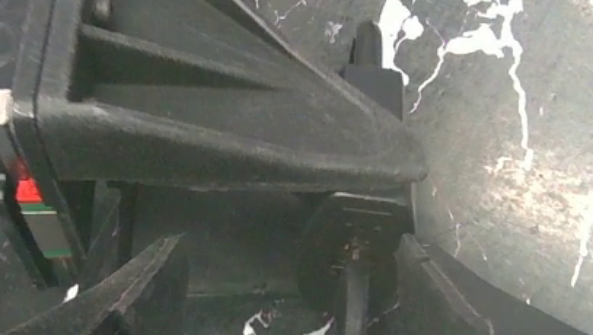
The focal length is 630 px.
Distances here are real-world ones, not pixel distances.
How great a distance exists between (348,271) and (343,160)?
0.03 metres

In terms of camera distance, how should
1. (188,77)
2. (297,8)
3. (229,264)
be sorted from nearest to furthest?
(188,77)
(229,264)
(297,8)

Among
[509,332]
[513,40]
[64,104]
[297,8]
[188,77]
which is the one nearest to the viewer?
[509,332]

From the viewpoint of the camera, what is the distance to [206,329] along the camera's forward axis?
22.7 centimetres

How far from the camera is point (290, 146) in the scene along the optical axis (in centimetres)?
13.8

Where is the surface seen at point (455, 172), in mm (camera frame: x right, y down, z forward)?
(53, 2, 211)

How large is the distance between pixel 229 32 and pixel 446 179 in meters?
0.10

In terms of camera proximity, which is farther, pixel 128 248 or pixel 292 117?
pixel 128 248

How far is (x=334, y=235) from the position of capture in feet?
0.50

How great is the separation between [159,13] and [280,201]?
0.249 ft

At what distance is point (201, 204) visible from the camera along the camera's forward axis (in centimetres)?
20.0

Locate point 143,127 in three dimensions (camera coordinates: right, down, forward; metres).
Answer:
(-0.029, -0.008, 0.121)

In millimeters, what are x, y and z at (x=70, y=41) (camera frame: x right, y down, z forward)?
(-44, -24, 122)

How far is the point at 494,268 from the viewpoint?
0.20 m

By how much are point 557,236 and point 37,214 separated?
5.95 inches

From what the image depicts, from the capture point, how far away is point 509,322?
0.290 ft

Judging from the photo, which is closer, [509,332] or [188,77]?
[509,332]

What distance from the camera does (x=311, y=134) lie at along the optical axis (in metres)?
0.14

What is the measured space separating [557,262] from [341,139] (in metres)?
0.10

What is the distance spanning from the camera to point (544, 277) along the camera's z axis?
0.644 feet

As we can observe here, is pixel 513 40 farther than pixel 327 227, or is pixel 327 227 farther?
pixel 513 40

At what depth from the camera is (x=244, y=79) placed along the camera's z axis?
5.63 inches

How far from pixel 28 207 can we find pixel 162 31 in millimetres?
50
